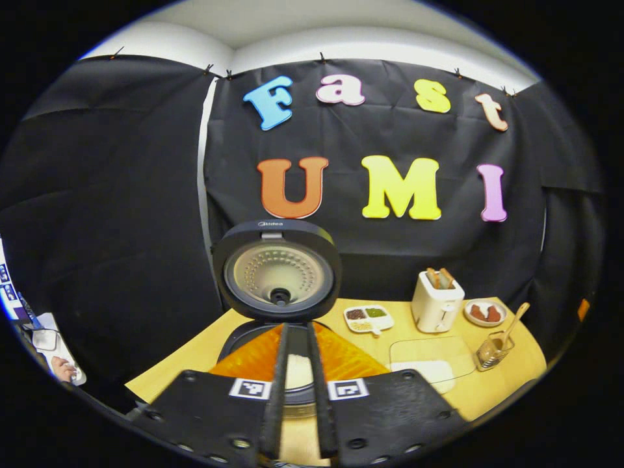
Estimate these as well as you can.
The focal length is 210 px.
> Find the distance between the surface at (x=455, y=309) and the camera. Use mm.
448 mm.
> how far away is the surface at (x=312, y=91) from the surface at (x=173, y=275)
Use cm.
113.5 cm.
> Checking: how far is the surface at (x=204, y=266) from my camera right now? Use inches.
35.3 in.
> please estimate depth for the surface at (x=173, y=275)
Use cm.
75.9 cm.
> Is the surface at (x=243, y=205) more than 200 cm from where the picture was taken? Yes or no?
No.
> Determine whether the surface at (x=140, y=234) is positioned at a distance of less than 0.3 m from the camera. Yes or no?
No.
